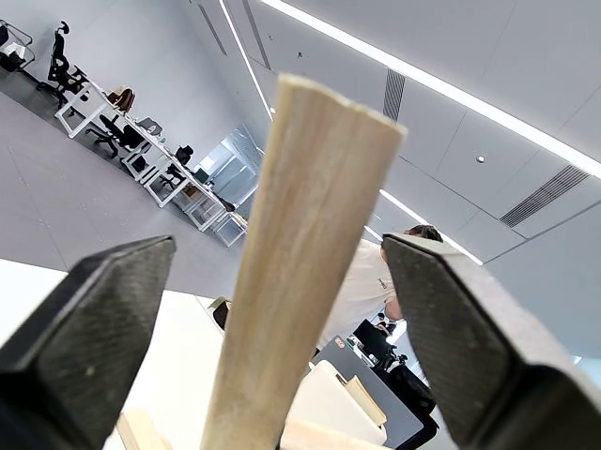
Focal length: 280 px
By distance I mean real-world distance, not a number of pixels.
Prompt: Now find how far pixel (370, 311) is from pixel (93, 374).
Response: Approximately 48.8 in

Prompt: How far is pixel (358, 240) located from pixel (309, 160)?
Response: Approximately 1.0 in

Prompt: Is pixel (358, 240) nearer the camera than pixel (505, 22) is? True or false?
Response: True

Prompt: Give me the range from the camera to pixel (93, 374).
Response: Approximately 2.6 in

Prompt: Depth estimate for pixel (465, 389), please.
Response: Approximately 2.5 in

